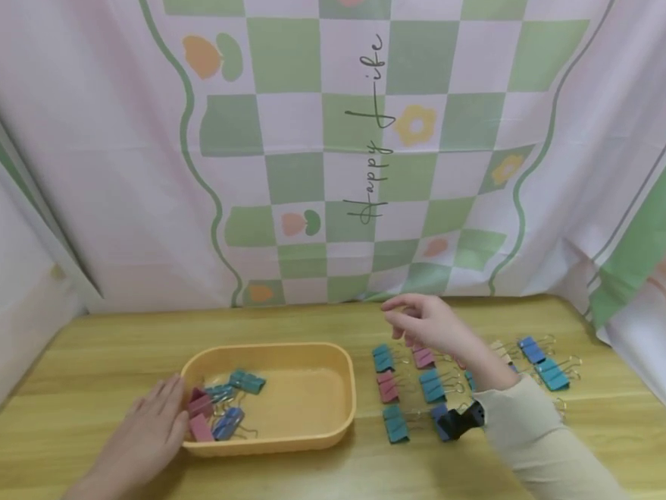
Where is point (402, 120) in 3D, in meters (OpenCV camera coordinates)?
(0.095, -0.195, 0.489)

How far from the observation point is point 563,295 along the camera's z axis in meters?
0.74

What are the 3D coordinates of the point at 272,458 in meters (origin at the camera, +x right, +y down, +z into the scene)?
(-0.079, 0.304, 0.476)

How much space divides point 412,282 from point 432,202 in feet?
0.68

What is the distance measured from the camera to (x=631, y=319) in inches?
23.87

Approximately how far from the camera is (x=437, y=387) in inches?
21.66

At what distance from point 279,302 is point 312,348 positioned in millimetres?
161

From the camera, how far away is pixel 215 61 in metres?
0.44

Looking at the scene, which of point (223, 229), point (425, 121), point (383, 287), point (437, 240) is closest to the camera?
point (425, 121)

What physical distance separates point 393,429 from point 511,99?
20.99 inches

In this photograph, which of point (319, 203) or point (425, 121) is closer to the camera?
point (425, 121)

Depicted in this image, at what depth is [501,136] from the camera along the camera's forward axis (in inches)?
20.37

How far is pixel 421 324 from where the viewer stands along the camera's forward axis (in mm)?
405

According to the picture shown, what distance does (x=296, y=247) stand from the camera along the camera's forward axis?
24.73 inches

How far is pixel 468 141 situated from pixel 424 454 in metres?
0.49

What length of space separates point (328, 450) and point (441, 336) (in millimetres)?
254

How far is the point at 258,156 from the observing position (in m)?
0.52

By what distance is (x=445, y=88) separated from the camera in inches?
18.49

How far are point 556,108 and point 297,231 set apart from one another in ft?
1.45

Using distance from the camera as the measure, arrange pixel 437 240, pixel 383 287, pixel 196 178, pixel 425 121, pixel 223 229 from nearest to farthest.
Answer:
1. pixel 425 121
2. pixel 196 178
3. pixel 223 229
4. pixel 437 240
5. pixel 383 287

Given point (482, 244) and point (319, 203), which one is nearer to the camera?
point (319, 203)

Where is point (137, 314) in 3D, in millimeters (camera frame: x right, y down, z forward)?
(-375, 137, 722)
